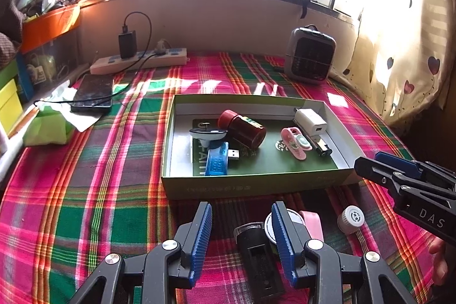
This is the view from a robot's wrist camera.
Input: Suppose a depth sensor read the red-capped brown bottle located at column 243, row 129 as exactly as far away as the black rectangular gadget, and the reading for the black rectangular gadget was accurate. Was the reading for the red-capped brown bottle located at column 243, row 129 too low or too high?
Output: too low
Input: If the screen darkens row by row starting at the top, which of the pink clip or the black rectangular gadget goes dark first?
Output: the pink clip
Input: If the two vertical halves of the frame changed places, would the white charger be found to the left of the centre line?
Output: yes
